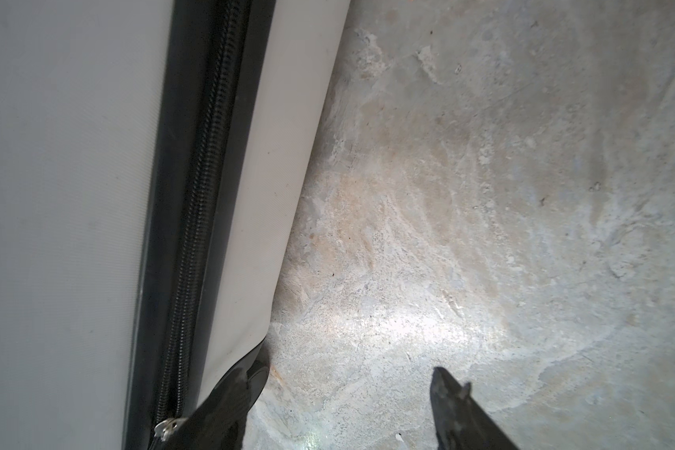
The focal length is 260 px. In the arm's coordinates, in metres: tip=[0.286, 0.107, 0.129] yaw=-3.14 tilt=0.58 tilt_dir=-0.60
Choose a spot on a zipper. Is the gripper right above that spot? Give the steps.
Zipper: pixel (198, 182)
Going straight down, the gripper lands at: (406, 281)
Error right in the picture ≈ -0.053 m
Error up in the picture ≈ 0.066 m
Picture right, in the arm's axes = (cos(yaw), sin(yaw)) = (cos(-3.14), sin(-3.14)) = (-1.000, -0.002)
Picture up, in the arm's axes = (-sin(yaw), cos(yaw)) = (0.002, -1.000)
Move = error right × picture right + error up × picture up = -0.053 × (-1.000, -0.002) + 0.066 × (0.002, -1.000) = (0.053, -0.066) m
Goal = tip + move = (0.286, 0.107) + (0.053, -0.066) = (0.339, 0.041) m
Distance to move = √(0.053² + (-0.066)²) = 0.085 m
Lined up (within 0.02 m)? 0.085 ≥ 0.02, so no
